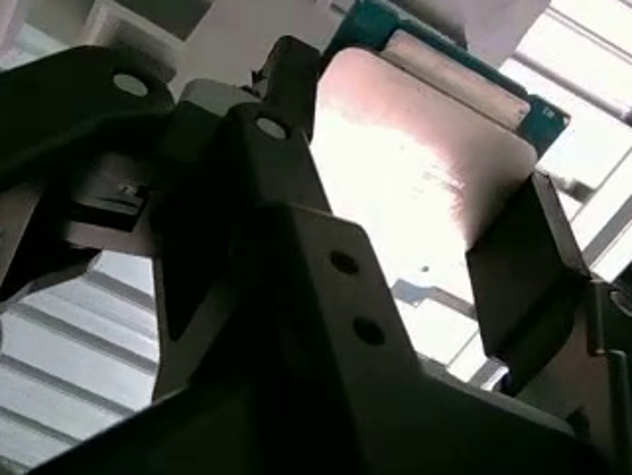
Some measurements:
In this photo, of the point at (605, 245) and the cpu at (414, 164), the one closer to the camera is the cpu at (414, 164).
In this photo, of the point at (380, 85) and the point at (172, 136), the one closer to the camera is the point at (172, 136).
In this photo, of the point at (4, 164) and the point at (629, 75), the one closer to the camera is the point at (4, 164).
